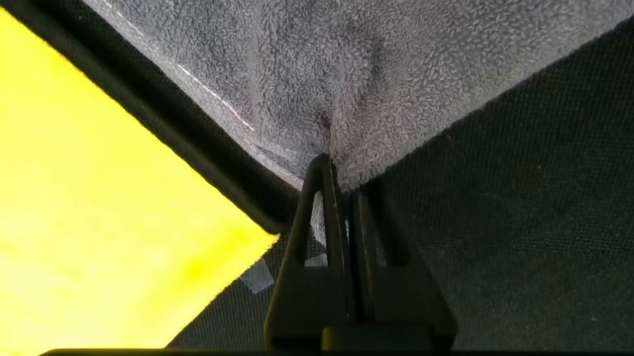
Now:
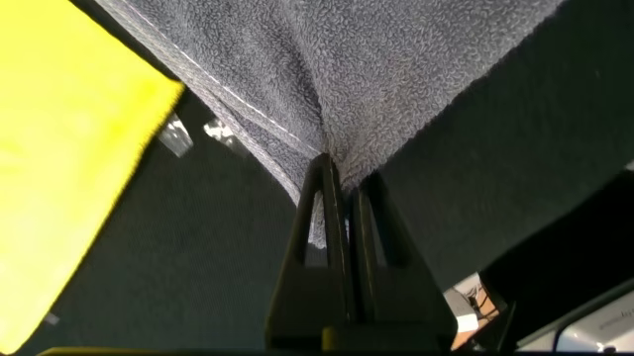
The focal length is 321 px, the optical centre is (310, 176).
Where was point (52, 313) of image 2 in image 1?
out of view
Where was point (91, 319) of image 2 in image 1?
out of view
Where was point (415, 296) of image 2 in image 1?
on the gripper
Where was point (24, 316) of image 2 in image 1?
out of view
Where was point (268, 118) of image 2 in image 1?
hidden
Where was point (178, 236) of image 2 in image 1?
out of view
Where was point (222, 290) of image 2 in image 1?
out of view
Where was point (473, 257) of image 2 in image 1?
out of view
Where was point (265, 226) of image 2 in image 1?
out of view
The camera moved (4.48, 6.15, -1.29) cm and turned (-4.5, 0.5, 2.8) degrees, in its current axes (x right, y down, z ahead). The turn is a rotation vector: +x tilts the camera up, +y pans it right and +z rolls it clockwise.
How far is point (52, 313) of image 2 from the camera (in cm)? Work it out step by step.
In image 1: out of view, so can't triangulate
Depth ≈ 25.5 cm
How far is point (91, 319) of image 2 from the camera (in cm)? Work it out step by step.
In image 1: out of view, so can't triangulate
Depth ≈ 25.4 cm
